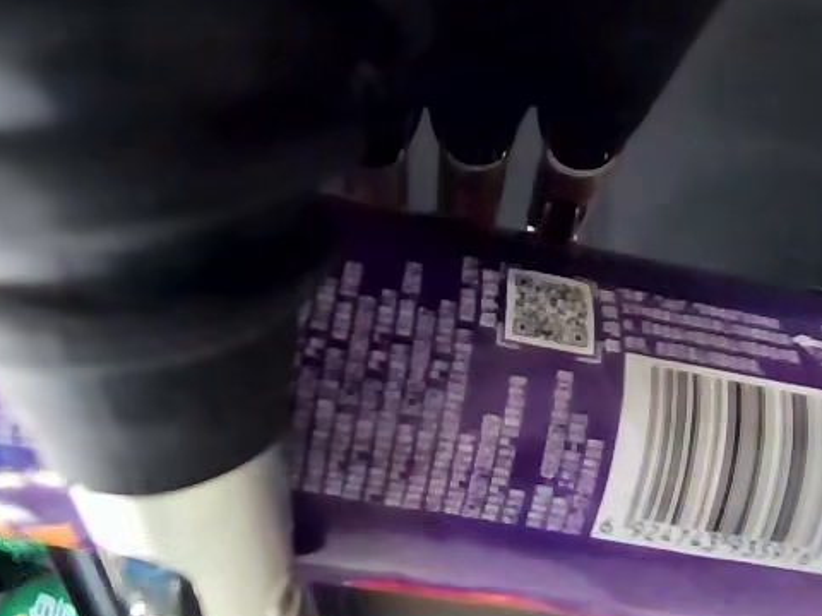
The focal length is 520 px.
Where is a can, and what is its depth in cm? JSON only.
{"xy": [560, 430], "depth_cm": 8.5}
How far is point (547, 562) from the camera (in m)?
0.088
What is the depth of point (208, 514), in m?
0.065
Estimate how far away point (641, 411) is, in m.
0.085
